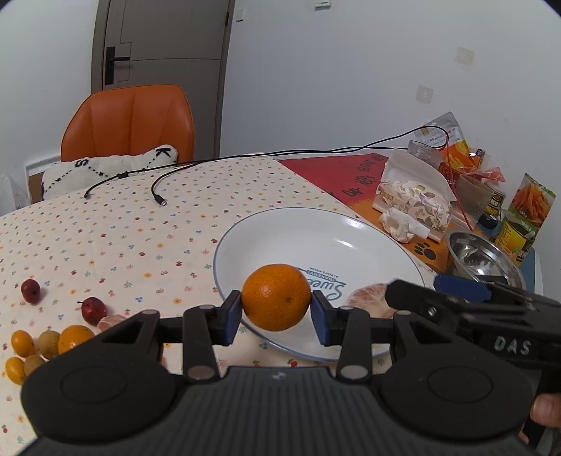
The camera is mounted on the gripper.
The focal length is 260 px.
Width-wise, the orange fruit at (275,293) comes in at 0.04m.
